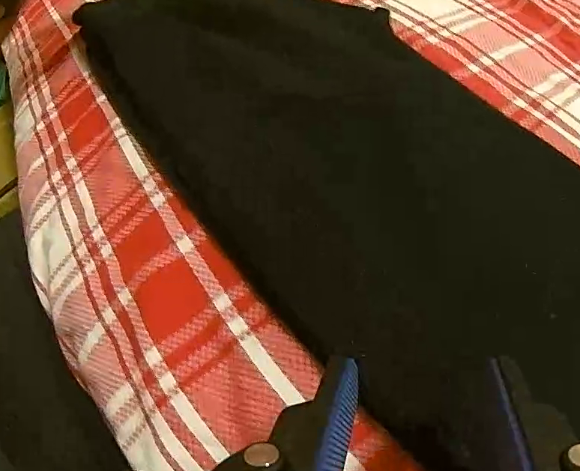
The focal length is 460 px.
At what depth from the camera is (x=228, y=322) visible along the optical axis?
0.195 meters

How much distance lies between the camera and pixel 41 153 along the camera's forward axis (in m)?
0.307

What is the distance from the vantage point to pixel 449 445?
139 millimetres

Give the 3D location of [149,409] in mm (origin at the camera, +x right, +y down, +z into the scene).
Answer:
(-65, 73, 185)

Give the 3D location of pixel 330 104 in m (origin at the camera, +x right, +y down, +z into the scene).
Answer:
(0.020, -0.069, 0.236)

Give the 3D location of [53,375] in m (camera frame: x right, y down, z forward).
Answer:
(-0.130, 0.070, 0.213)

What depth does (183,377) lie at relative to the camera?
18.7 cm

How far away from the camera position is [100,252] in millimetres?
239

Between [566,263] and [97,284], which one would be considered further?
[97,284]

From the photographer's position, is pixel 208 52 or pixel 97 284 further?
pixel 208 52

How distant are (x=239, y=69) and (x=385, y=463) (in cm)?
22.9

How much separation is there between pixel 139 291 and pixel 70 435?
0.081 metres

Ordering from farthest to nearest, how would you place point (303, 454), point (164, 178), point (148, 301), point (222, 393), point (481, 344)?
point (164, 178) > point (148, 301) > point (222, 393) > point (481, 344) > point (303, 454)

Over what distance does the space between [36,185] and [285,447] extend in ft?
0.936

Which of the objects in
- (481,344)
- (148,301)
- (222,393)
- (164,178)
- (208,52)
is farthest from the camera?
(208,52)

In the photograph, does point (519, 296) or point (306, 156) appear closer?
point (519, 296)

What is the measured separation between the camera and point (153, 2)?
0.341 m

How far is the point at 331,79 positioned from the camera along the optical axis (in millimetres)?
246

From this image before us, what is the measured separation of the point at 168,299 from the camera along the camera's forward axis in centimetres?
20.8

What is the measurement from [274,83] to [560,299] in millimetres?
189

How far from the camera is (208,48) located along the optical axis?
0.292m

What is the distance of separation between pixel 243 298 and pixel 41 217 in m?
0.170

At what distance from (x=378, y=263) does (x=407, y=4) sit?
0.243 m
